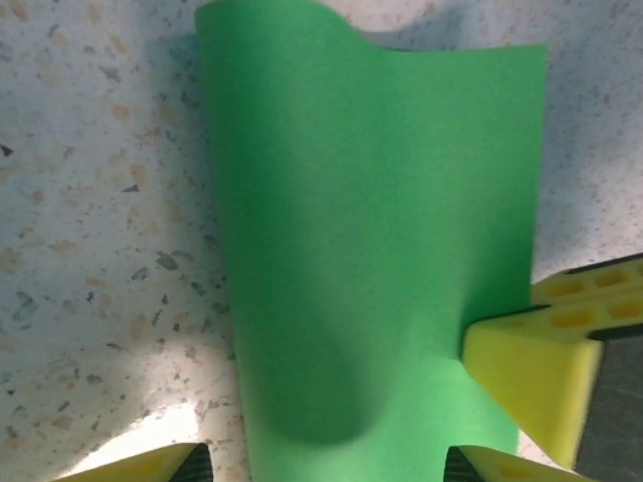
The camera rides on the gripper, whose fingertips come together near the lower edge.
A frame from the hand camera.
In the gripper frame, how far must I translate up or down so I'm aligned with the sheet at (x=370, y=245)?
up by 34mm
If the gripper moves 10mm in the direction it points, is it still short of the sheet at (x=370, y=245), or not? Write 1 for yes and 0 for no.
1
